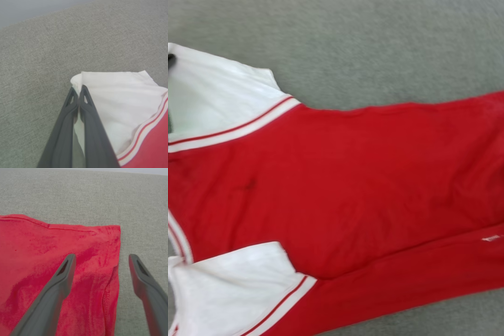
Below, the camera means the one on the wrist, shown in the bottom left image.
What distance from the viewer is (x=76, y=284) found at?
15.7 cm

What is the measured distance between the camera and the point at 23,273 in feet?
0.543

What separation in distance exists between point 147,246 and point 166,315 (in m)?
0.147

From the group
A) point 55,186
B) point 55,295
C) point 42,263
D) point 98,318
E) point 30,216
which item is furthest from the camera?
point 55,186

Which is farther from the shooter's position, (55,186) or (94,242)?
(55,186)

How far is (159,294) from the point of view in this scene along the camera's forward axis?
0.224 feet

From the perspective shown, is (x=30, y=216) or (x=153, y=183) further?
(x=153, y=183)

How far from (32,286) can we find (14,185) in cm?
23.1

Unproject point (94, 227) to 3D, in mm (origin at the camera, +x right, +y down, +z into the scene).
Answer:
(16, -37, 205)

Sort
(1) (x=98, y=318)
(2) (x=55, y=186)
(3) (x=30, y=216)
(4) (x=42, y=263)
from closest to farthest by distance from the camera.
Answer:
(1) (x=98, y=318)
(4) (x=42, y=263)
(3) (x=30, y=216)
(2) (x=55, y=186)

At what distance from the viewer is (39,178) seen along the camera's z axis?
0.306 m

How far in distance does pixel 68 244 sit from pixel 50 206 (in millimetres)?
94

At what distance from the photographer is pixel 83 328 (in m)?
0.137

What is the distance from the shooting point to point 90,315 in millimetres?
142

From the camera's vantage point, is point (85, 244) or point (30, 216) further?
point (30, 216)

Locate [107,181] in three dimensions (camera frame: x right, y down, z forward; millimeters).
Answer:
(52, -156, 290)

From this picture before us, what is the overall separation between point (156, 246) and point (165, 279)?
0.165 ft

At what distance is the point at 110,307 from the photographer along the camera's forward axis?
14.7 cm

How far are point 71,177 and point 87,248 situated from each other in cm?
20.5

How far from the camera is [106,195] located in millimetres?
257

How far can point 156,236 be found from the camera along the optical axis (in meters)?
0.199

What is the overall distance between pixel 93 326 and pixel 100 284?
44 mm

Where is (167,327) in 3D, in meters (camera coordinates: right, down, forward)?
(0.037, 0.034, 0.055)
